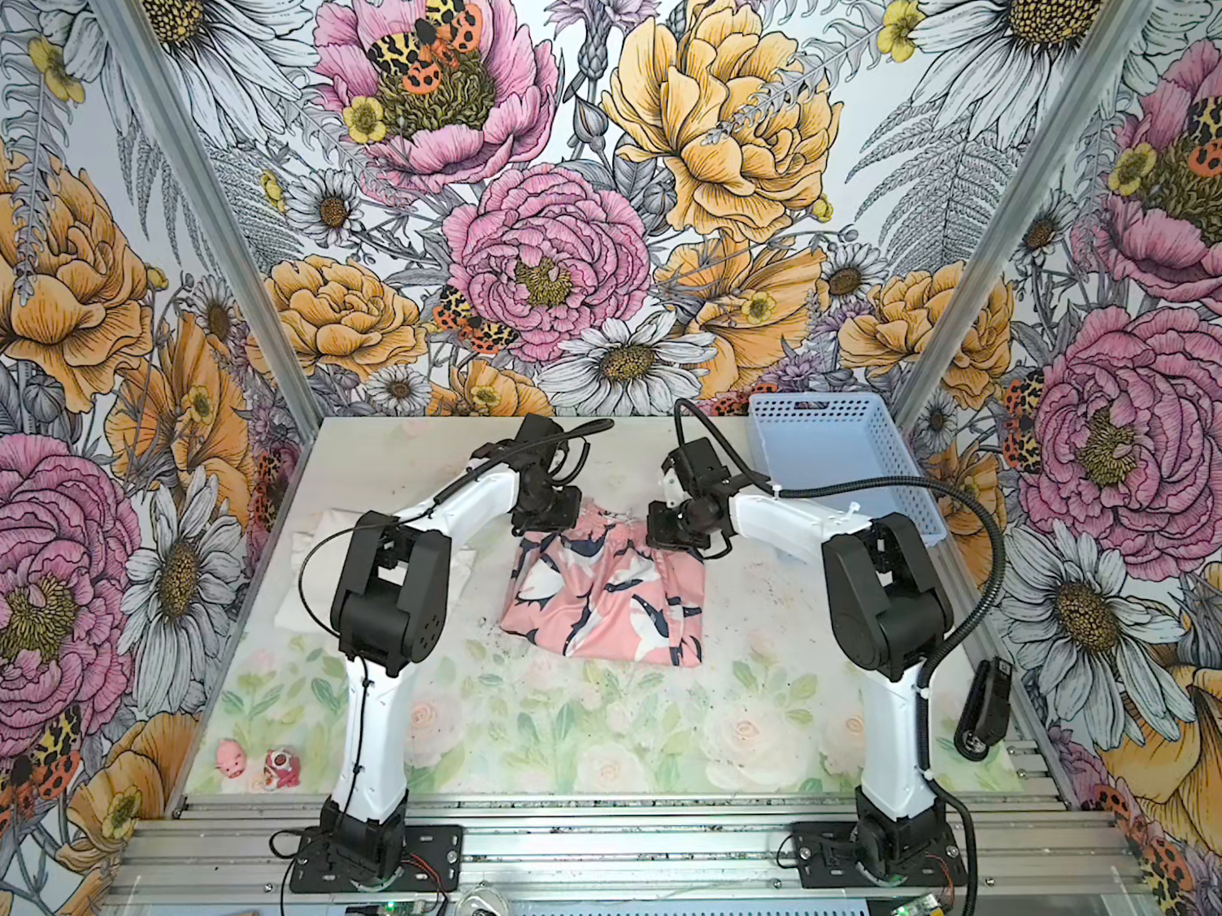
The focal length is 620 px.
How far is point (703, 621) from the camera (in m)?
0.96
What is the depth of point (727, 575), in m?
1.01
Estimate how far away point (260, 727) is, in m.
0.86
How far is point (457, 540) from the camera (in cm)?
62.5
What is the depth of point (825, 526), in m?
0.62
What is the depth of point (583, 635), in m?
0.91
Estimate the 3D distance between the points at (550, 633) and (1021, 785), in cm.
66.0
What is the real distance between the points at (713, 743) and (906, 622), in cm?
38.4
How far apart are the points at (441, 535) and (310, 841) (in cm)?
47.5
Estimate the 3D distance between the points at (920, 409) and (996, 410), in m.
0.21
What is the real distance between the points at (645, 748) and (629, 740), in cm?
2.4
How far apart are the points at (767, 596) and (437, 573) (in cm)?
61.9
